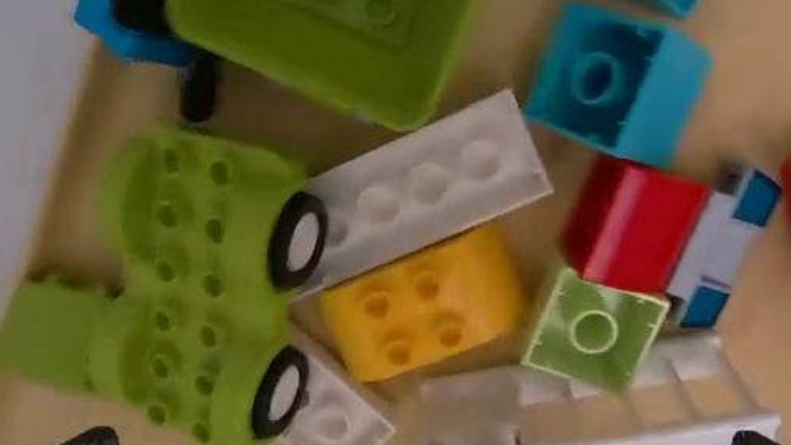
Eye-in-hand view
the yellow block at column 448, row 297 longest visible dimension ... 6 cm.
